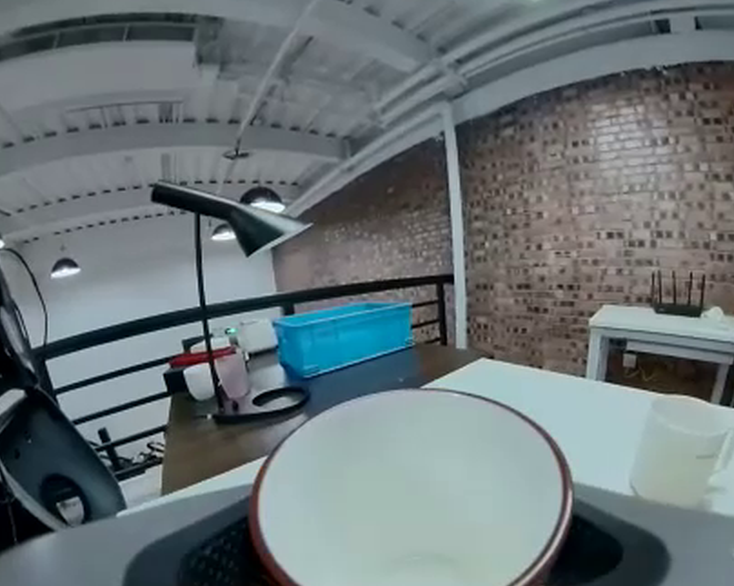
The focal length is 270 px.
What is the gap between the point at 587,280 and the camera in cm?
161.7

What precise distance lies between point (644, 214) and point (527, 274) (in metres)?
0.965

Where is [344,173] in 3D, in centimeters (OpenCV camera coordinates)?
(-35.1, -176.4, 403.2)

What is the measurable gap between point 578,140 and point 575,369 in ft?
5.666

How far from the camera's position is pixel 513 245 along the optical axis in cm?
209.8

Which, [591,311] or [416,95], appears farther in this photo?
[416,95]

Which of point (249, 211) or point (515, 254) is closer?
point (249, 211)

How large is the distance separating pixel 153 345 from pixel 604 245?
204.99 inches

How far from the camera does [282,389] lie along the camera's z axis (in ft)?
2.077

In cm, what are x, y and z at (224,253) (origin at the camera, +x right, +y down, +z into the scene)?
(-280.4, -84.7, 530.9)

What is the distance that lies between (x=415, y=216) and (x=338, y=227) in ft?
5.348

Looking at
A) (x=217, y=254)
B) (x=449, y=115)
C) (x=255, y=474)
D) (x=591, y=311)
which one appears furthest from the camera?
(x=217, y=254)

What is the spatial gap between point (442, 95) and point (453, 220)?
50.69 inches

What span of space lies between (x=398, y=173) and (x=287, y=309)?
2.255 m

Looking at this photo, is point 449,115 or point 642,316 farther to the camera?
point 449,115

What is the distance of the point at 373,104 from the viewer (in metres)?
2.648

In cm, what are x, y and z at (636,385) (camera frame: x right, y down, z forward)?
(183.3, 55.3, 127.2)

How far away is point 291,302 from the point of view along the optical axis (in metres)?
1.676

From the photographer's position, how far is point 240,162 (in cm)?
408.5

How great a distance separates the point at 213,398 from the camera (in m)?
0.650

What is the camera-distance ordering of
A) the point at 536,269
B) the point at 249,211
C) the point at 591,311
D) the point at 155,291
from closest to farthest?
1. the point at 249,211
2. the point at 591,311
3. the point at 536,269
4. the point at 155,291

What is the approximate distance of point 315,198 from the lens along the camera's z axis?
190.17 inches

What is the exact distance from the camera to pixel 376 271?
3647 mm
